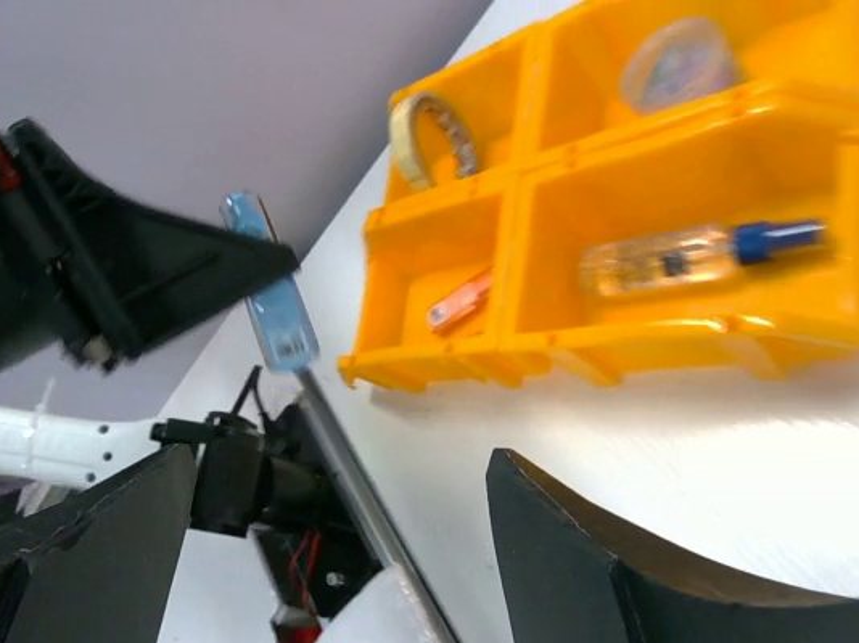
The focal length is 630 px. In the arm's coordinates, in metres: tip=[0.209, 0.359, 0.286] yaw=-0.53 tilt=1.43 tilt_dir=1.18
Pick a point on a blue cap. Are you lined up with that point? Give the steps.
Blue cap: pixel (756, 240)
Where the gripper would land if lowered straight down: (721, 602)
Offset right in the picture ≈ 0.072 m
Offset up in the picture ≈ 0.170 m
Picture right, in the arm's axes = (cos(yaw), sin(yaw)) = (cos(-0.53), sin(-0.53)) = (0.863, -0.506)
Picture up, in the arm's axes = (-sin(yaw), cos(yaw)) = (0.506, 0.863)
Move = offset right · picture right + offset up · picture up = 0.072 · (0.863, -0.506) + 0.170 · (0.506, 0.863) = (0.148, 0.110) m
Goal = tip + move = (0.209, 0.359) + (0.148, 0.110) = (0.357, 0.469) m
Length of the move = √(0.148² + 0.110²) = 0.184 m
Lined up (within 0.02 m)? 0.184 ≥ 0.02, so no
